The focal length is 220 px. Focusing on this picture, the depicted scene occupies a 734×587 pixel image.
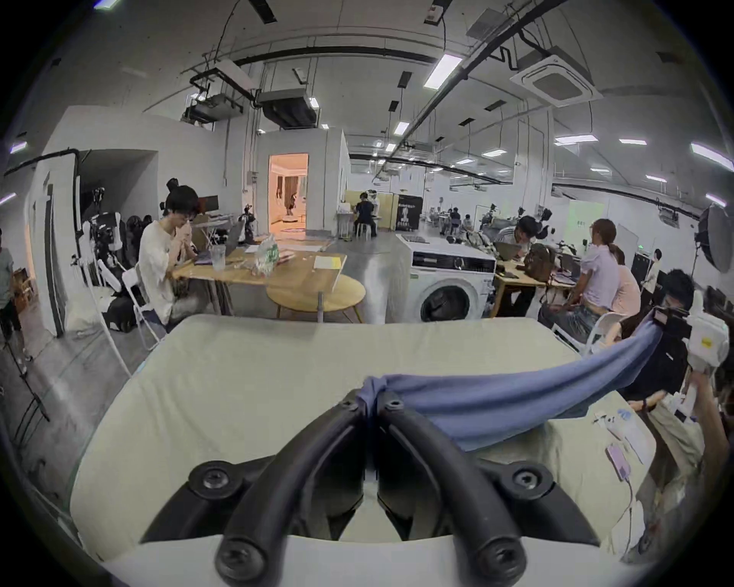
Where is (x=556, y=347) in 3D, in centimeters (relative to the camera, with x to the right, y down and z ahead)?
(98.3, 27.8, 83.0)

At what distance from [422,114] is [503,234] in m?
5.17

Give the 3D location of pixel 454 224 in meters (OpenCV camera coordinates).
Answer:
(2.877, -2.312, 6.596)

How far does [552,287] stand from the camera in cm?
127.3

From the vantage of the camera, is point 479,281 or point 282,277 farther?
point 479,281

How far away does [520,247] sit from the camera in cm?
157.2

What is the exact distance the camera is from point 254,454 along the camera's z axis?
0.37 metres

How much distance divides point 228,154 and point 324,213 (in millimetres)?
3111

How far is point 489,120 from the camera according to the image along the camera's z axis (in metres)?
5.51

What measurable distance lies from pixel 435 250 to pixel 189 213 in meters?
1.49

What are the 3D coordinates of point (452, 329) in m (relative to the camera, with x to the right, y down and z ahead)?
(0.409, 0.172, 0.986)

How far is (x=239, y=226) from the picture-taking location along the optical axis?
44.54 inches

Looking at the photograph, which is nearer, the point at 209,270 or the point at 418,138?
the point at 209,270

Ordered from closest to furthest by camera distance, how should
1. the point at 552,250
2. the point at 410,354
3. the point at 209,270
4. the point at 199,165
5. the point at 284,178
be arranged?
the point at 410,354, the point at 209,270, the point at 552,250, the point at 199,165, the point at 284,178

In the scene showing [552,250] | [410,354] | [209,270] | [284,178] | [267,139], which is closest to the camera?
[410,354]

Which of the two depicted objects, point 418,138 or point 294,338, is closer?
point 294,338

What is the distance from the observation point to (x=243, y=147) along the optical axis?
4053 mm

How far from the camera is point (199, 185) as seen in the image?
359.5 centimetres

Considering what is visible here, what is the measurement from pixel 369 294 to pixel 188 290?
2074 millimetres

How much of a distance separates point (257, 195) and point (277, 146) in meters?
1.45

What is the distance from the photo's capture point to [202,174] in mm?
3608

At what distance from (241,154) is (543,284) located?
629.1 cm

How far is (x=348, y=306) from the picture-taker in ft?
4.78
